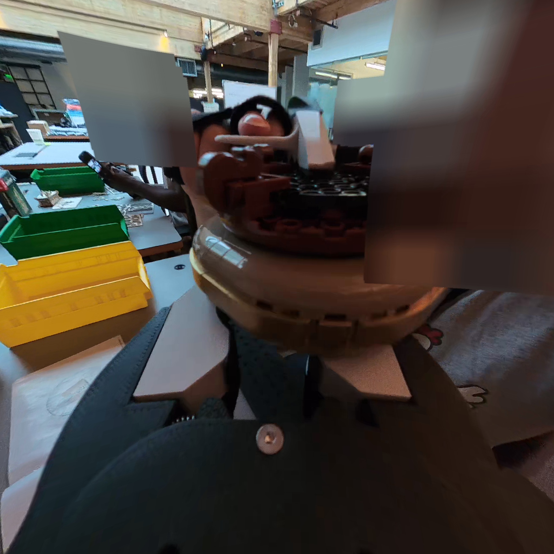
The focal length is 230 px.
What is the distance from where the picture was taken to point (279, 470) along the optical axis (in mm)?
46

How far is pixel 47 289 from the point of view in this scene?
0.622 metres

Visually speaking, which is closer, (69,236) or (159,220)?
(69,236)

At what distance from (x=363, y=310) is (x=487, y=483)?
0.041 meters

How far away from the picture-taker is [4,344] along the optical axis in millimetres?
473

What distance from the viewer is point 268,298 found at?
2.41 inches

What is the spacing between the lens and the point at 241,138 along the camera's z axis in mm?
120

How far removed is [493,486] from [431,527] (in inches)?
0.75

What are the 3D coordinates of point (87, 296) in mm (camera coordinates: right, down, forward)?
(-411, 43, 503)

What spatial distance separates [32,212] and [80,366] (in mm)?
1044

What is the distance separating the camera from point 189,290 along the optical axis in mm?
102

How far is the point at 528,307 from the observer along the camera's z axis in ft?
0.865

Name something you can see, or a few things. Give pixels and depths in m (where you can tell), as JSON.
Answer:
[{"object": "yellow bin", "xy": [69, 293], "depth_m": 0.480}, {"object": "desk", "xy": [162, 233], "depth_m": 0.922}, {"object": "green bin", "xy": [63, 230]}]

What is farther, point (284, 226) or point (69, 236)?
point (69, 236)

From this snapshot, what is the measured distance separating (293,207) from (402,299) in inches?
1.60

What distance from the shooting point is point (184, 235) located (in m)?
0.999

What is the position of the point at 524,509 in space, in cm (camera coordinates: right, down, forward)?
(38.3, 36.0, 36.0)

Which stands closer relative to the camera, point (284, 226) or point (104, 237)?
point (284, 226)
